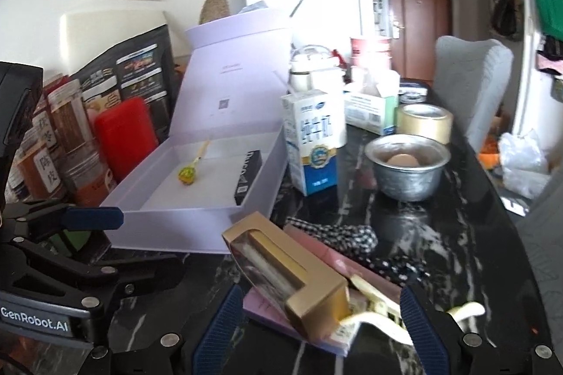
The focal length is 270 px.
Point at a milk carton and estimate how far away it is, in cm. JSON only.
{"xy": [311, 112], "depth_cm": 27.0}
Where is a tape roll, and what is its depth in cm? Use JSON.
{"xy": [424, 120], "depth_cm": 39.6}
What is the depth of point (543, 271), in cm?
30.4
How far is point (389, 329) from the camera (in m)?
0.17
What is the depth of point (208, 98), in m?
0.42
